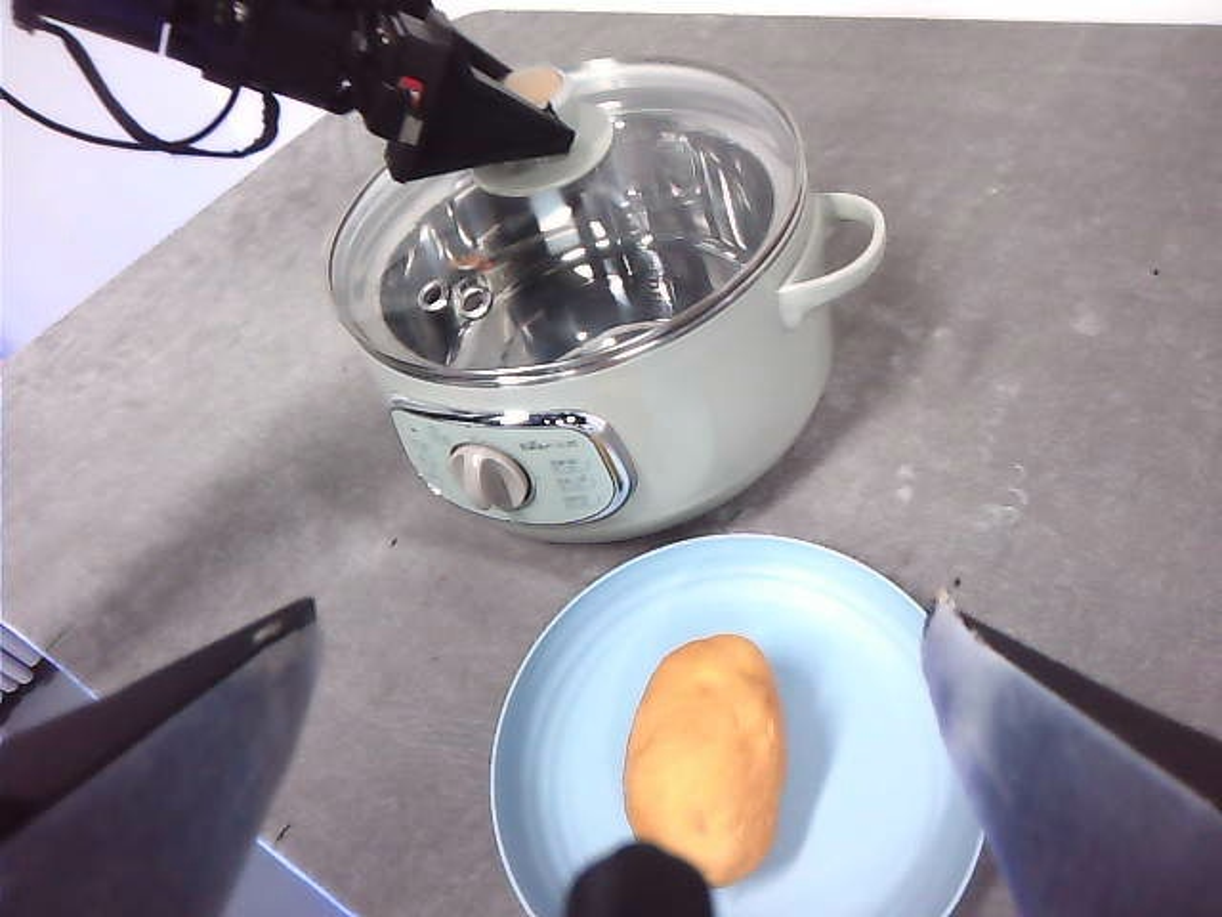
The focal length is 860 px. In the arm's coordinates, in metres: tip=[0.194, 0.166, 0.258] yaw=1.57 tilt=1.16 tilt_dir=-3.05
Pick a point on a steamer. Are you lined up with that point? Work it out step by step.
Steamer: at (688, 440)
Where the gripper would land if lowered vertically: below the picture
Gap right in the picture ~ -0.003 m
Gap up in the picture ~ 0.205 m
Picture right, in the arm's axes = (cos(yaw), sin(yaw)) = (cos(1.57), sin(1.57)) = (0.001, 1.000)
Picture up, in the arm's axes = (-sin(yaw), cos(yaw)) = (-1.000, 0.001)
Move = gap right * picture right + gap up * picture up = -0.003 * (0.001, 1.000) + 0.205 * (-1.000, 0.001) = (-0.205, -0.003) m
New position = tip + move = (0.194, 0.166) + (-0.205, -0.003) = (-0.011, 0.163) m
Distance to move = sqrt((-0.205)**2 + (-0.003)**2) = 0.205 m
Lined up (within 0.02 m)? 0.205 >= 0.02, so no
